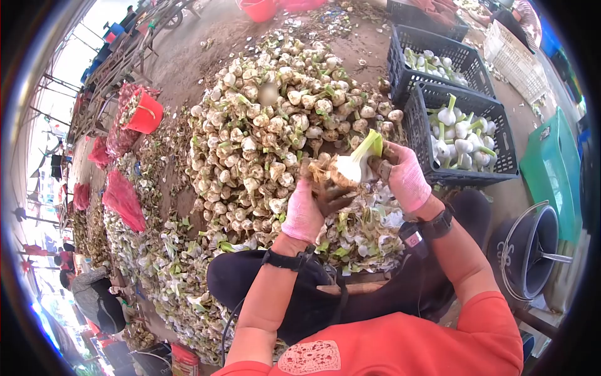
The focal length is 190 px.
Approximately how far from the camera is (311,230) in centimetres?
29.4

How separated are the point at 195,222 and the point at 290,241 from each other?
72.4cm

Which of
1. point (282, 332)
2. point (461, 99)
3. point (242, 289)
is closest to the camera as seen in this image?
point (242, 289)

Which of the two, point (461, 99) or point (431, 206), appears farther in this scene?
point (461, 99)

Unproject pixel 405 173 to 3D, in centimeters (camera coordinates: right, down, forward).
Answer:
(15.3, -1.8, 25.5)

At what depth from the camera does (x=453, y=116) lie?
45.1 cm

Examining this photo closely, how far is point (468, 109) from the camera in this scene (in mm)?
472

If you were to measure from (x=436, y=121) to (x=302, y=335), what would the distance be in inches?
29.58

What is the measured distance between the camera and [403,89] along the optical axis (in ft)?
1.88

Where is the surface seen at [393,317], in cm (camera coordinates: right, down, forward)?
(15.6, 22.7, 24.4)

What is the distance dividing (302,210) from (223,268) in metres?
0.19

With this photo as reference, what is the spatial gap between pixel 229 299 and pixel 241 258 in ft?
0.28

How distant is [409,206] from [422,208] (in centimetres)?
2.3

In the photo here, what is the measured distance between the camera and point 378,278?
2.023ft

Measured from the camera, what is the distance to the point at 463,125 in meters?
0.44

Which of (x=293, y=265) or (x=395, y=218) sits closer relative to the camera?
(x=293, y=265)

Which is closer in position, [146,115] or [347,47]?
[347,47]

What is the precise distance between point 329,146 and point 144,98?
3.738 feet

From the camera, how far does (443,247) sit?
246mm

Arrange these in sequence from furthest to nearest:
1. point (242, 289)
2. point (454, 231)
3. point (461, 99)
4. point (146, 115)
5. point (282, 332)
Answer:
point (146, 115)
point (461, 99)
point (282, 332)
point (242, 289)
point (454, 231)

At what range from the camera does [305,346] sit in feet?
0.72

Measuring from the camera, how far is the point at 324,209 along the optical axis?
33.9 centimetres

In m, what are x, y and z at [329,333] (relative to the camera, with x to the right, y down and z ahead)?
(0.047, 0.256, 0.257)
